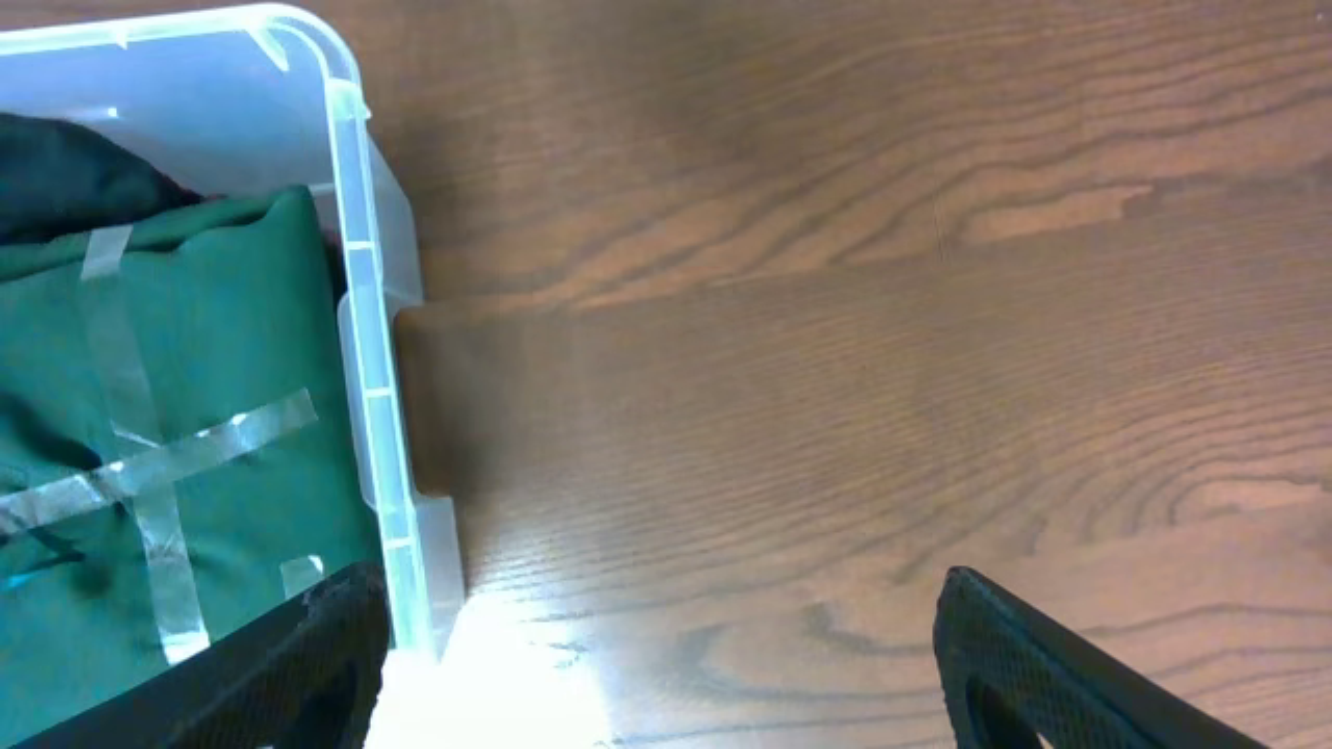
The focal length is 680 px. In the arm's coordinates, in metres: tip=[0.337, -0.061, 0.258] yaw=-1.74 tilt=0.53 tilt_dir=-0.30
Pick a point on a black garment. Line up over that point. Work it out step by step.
Black garment: at (80, 186)
Spot straight below the gripper: (623, 484)
Error right in the picture ≈ -0.217 m
Error up in the picture ≈ 0.121 m
Picture right, in the arm's axes = (cos(yaw), sin(yaw)) = (cos(-1.74), sin(-1.74)) = (-0.168, -0.986)
Picture up, in the arm's axes = (-sin(yaw), cos(yaw)) = (0.986, -0.168)
Move = error right × picture right + error up × picture up = -0.217 × (-0.168, -0.986) + 0.121 × (0.986, -0.168) = (0.156, 0.194) m
Target = tip + move = (0.337, -0.061) + (0.156, 0.194) = (0.493, 0.133) m
Distance to move = √(0.156² + 0.194²) = 0.249 m
Already lined up (within 0.02 m)? 0.249 ≥ 0.02, so no
